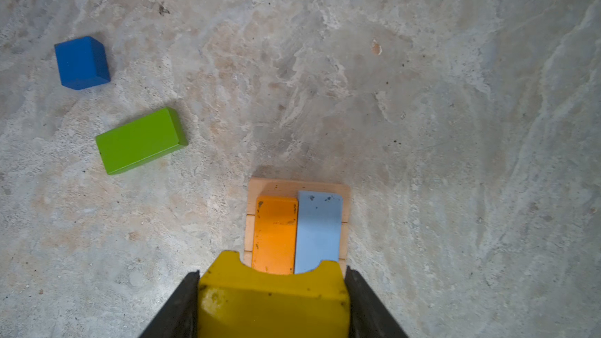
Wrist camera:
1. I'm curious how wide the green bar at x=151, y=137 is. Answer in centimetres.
3.0cm
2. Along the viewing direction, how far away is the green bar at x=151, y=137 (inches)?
6.9in
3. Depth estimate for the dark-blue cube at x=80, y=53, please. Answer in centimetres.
17.8cm
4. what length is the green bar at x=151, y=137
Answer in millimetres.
63mm
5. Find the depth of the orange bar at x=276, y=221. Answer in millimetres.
158mm
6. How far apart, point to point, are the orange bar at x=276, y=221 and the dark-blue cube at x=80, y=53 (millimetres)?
189mm
